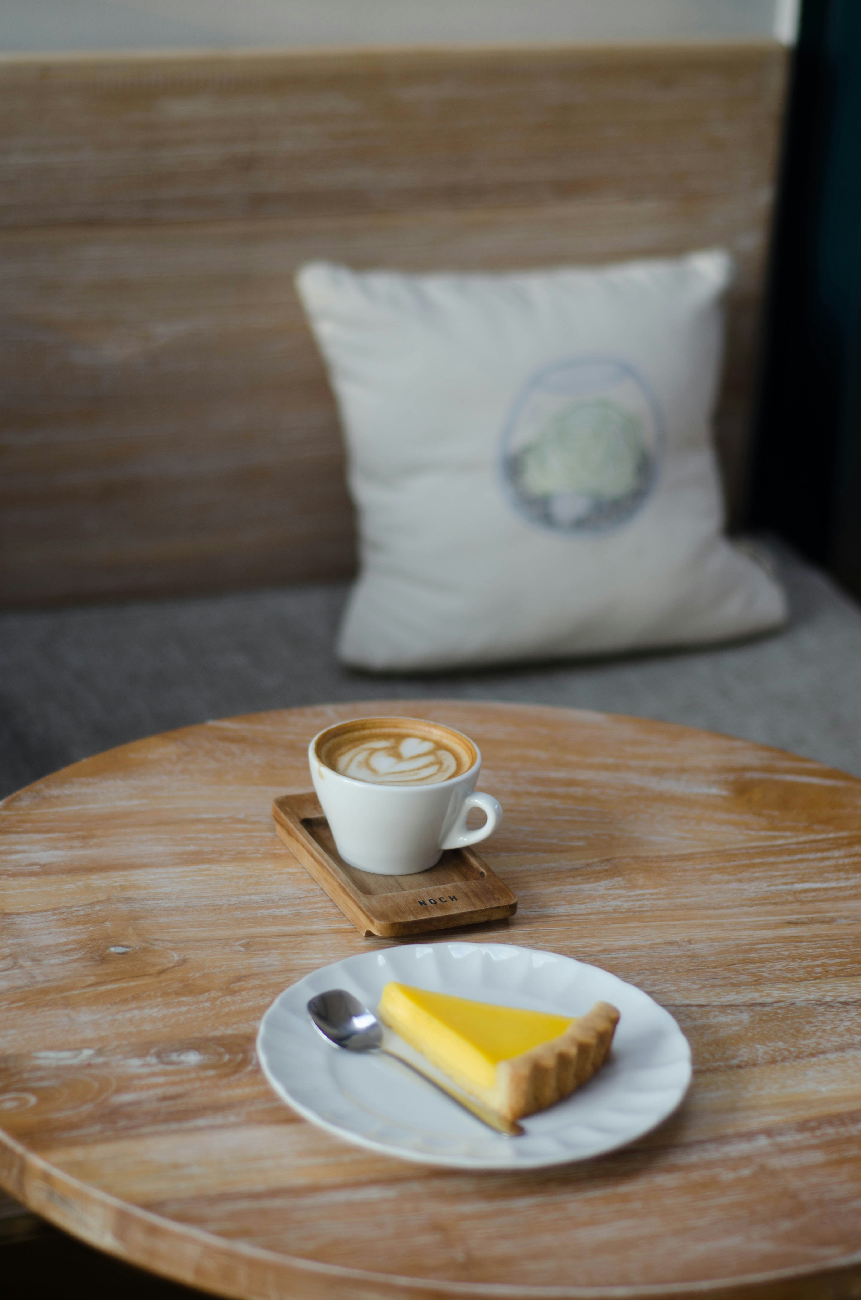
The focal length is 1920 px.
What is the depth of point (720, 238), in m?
2.065
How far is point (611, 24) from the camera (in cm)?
200.9
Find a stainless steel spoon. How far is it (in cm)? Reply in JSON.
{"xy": [368, 1038], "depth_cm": 93.5}
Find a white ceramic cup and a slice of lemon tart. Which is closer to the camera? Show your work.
White ceramic cup: pixel (400, 811), depth: about 104.7 cm
Slice of lemon tart: pixel (502, 1045), depth: about 90.6 cm
Comparison: 90.6 < 104.7
Closer: slice of lemon tart
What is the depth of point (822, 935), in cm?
106.4
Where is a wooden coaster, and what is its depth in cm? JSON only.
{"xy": [392, 894], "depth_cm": 105.5}
